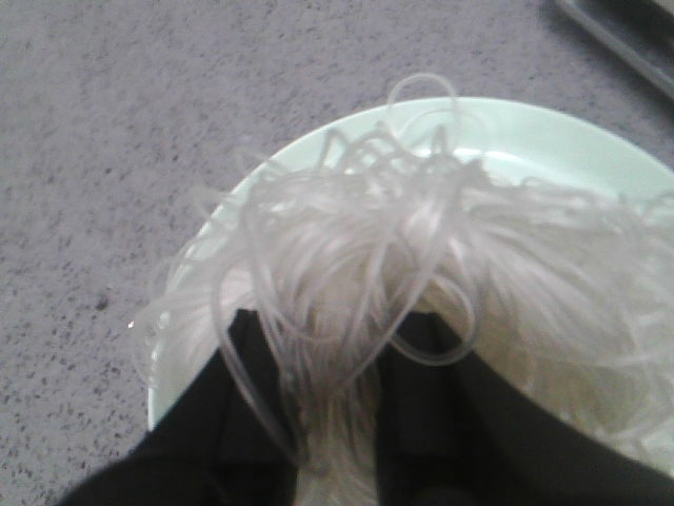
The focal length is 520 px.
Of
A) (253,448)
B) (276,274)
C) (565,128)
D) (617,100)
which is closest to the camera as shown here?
(253,448)

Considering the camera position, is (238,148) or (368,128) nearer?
(368,128)

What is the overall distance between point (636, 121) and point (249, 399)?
0.188 m

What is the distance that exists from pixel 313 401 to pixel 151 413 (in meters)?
0.076

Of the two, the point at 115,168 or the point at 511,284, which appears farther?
the point at 115,168

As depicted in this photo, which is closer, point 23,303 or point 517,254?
point 517,254

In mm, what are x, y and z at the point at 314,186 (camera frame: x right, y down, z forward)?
(-7, -13, 148)

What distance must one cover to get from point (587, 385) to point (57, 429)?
0.561 ft

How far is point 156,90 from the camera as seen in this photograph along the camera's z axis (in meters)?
0.256

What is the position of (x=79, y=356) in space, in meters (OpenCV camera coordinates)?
(-0.096, 0.047, 0.194)

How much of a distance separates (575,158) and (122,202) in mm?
182

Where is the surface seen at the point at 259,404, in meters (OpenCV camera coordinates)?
(-0.013, 0.028, 0.083)

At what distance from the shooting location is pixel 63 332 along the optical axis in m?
0.200

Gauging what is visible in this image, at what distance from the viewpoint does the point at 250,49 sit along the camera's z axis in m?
0.258

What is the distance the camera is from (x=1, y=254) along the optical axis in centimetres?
22.3

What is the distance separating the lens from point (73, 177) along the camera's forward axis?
23.7 cm

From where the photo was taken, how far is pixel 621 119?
0.663 ft

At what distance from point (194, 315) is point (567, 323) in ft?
0.366

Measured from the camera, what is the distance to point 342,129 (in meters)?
0.200

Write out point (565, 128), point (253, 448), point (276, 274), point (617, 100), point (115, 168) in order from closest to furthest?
1. point (253, 448)
2. point (276, 274)
3. point (565, 128)
4. point (617, 100)
5. point (115, 168)

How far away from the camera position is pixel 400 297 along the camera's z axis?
0.117m

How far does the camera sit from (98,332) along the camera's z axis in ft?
0.646

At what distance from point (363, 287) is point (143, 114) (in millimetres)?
178
